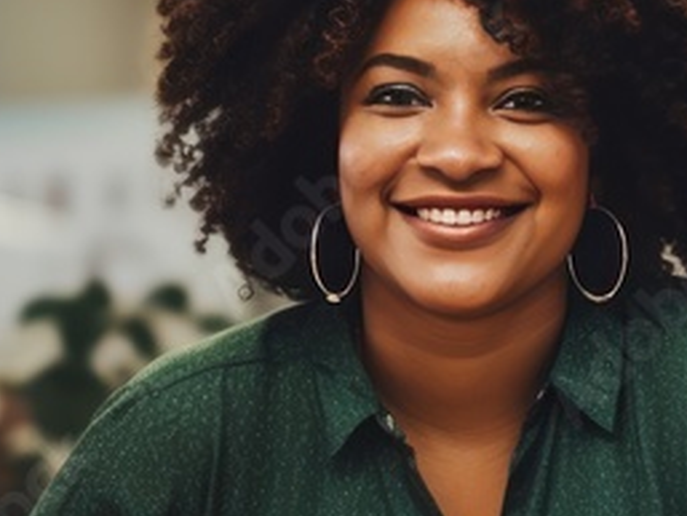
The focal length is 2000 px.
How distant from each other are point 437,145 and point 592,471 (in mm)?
237

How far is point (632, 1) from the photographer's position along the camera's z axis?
1389 millimetres

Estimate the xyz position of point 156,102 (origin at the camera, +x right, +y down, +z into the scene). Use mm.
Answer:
(-142, -118, 1555)

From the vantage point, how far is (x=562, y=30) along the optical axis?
51.9 inches

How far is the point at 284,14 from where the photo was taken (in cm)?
146

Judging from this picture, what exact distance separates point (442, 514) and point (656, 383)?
169 millimetres

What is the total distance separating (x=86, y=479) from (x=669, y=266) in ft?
1.54

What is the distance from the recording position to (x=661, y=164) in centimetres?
144

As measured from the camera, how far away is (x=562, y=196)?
1316 millimetres

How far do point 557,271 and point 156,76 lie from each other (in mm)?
360

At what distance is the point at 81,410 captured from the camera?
4.08 metres

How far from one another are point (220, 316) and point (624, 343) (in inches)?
113

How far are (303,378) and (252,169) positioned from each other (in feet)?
0.68

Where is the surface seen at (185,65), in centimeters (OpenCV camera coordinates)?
(-12, -14, 151)

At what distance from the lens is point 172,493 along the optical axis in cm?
131

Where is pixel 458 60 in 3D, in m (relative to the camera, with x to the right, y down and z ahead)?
(0.08, -0.13, 1.32)

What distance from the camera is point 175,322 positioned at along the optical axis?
412 cm

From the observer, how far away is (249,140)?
147 centimetres
